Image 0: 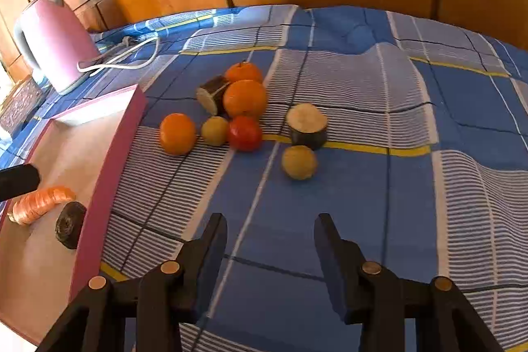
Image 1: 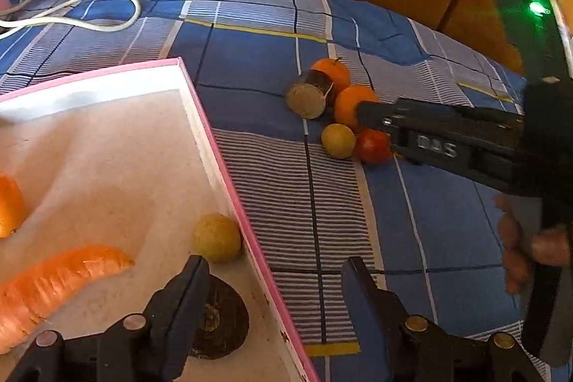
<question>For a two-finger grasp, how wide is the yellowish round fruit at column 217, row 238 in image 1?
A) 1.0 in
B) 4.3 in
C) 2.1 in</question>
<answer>A)</answer>
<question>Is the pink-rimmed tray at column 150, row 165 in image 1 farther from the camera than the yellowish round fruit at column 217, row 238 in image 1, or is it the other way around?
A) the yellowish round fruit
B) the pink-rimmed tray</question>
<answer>B)</answer>
